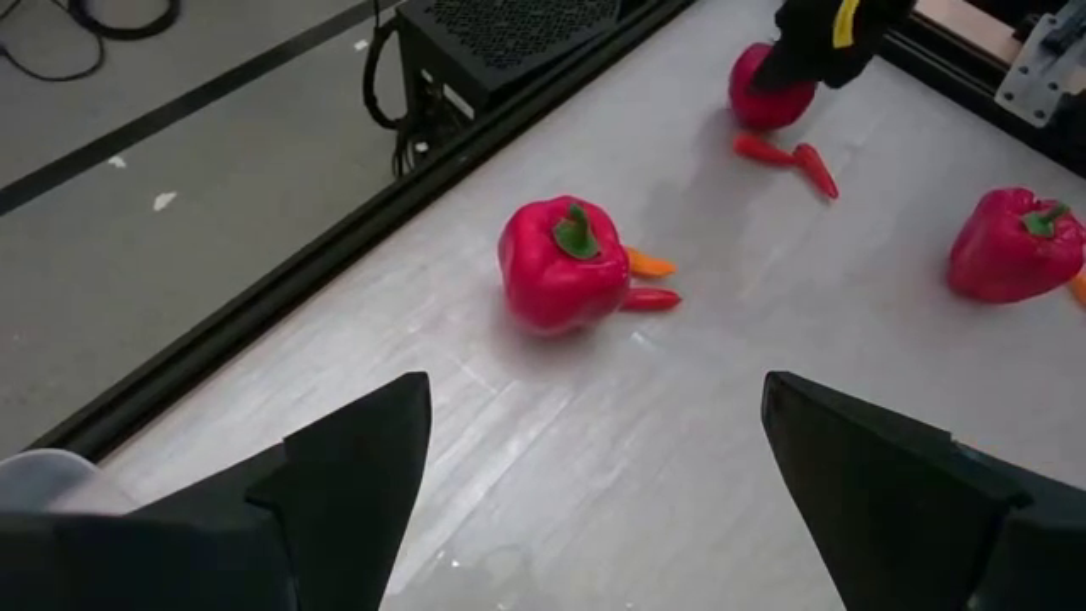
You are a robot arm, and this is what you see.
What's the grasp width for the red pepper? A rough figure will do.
Around 7 cm, I'd say.
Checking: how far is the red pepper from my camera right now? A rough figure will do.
Somewhere near 29 cm.
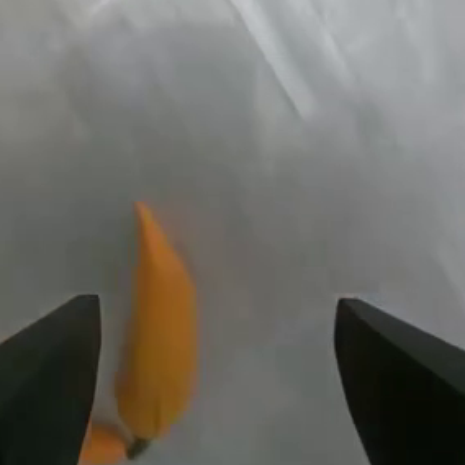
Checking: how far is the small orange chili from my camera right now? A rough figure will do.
Somewhere near 12 cm.
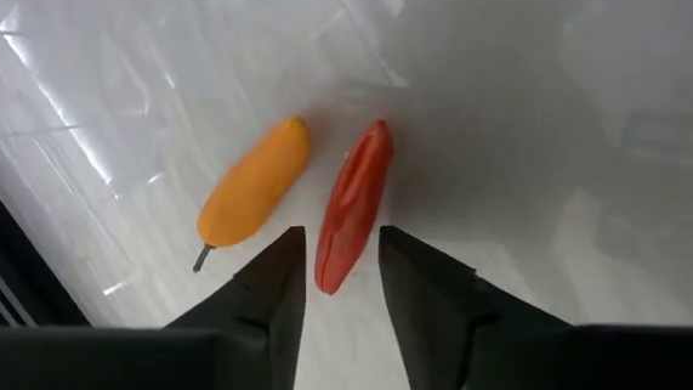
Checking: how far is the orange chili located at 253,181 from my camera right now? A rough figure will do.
Somewhere near 11 cm.
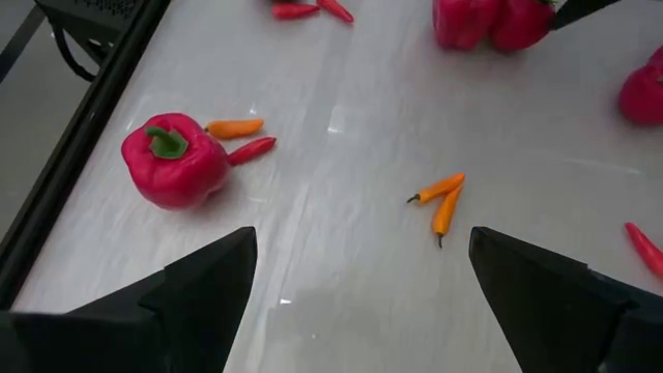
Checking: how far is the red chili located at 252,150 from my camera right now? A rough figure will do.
Somewhere near 33 cm.
